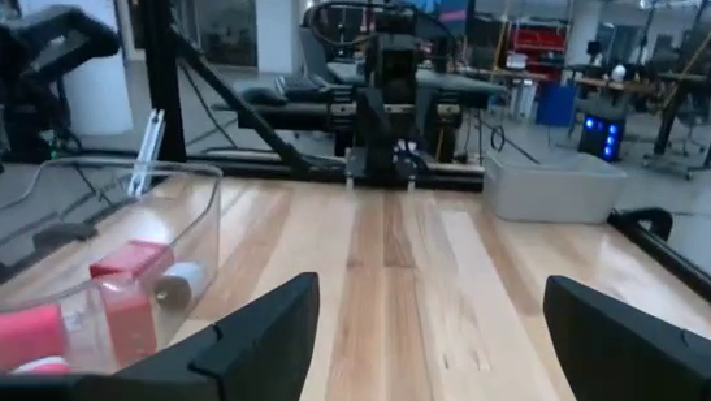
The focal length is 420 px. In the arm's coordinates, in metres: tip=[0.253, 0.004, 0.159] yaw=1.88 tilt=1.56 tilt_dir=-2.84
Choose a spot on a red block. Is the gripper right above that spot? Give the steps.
Red block: pixel (27, 335)
Spot straight below the gripper: below the picture
Gap right in the picture ≈ -0.256 m
Gap up in the picture ≈ 0.151 m
Picture right, in the arm's axes = (cos(yaw), sin(yaw)) = (cos(1.88), sin(1.88)) = (-0.304, 0.953)
Picture up, in the arm's axes = (-sin(yaw), cos(yaw)) = (-0.953, -0.304)
Move = gap right · picture right + gap up · picture up = -0.256 · (-0.304, 0.953) + 0.151 · (-0.953, -0.304) = (-0.066, -0.290) m
Goal = tip + move = (0.253, 0.004) + (-0.066, -0.290) = (0.187, -0.286) m
Length of the move = √((-0.066)² + (-0.290)²) = 0.297 m
Lined up (within 0.02 m)? 0.297 ≥ 0.02, so no
